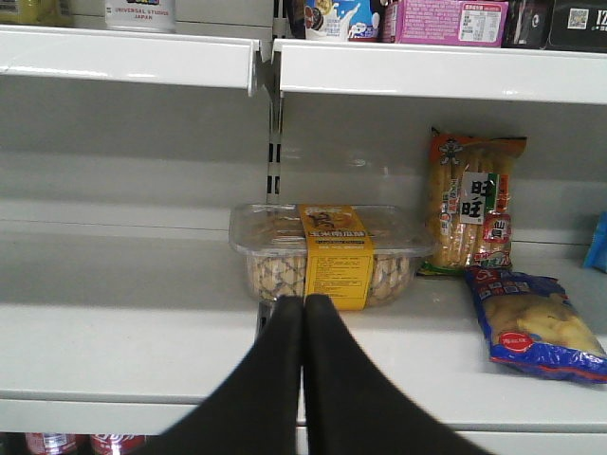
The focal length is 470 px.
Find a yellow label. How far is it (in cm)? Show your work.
Location: (340, 245)
Edge pixels: (307, 259), (372, 253)
Apparent size = √((372 − 307)² + (259 − 253)²) = 65 px
True size ≈ 7.1 cm
Depth = focal length × true size ÷ apparent size = 470 × 7.1 ÷ 65 = 51.3 cm
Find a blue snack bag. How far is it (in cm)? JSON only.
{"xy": [536, 334], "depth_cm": 46.3}
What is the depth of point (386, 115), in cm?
66.8
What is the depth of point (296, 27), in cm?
53.8
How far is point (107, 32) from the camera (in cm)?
30.8
